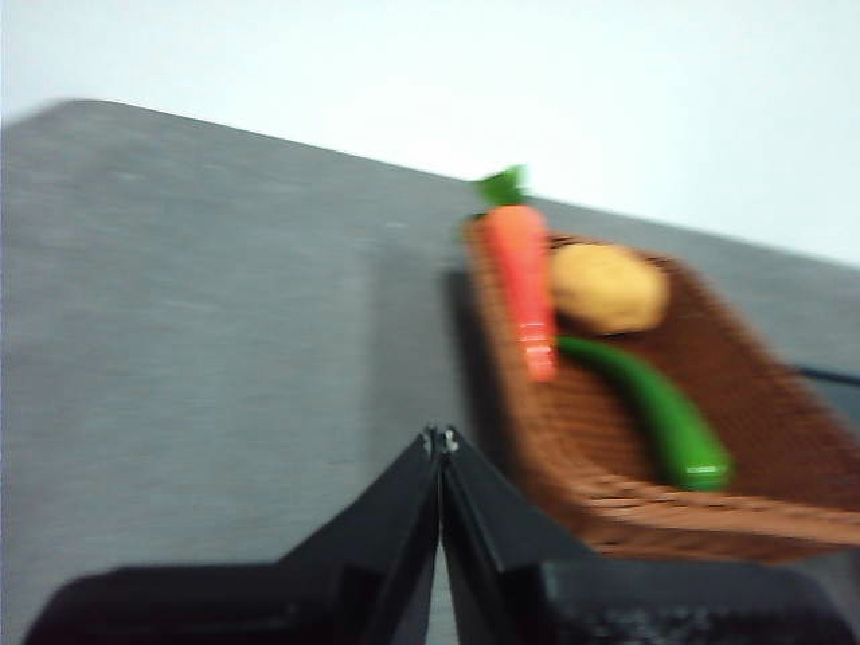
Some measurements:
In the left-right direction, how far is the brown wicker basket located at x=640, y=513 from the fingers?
7.5 centimeters right
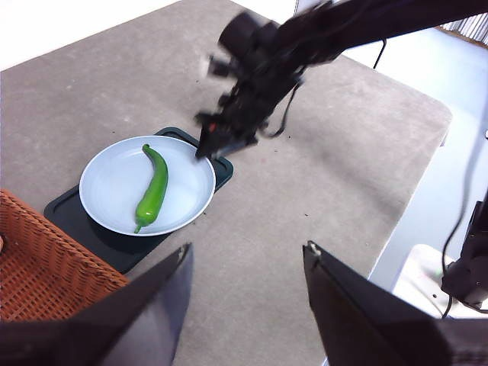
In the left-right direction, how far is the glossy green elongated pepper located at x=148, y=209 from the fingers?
14.8 centimeters left
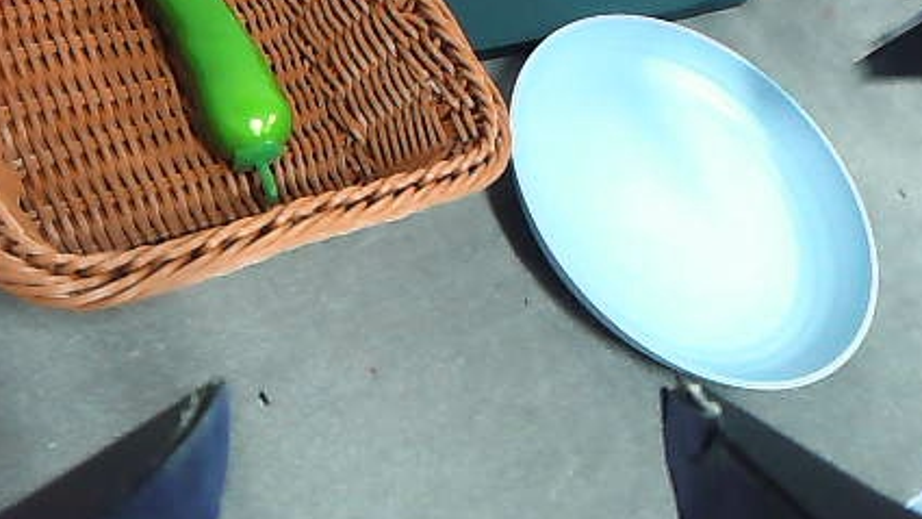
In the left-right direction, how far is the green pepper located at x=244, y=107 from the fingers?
7.5 centimeters left
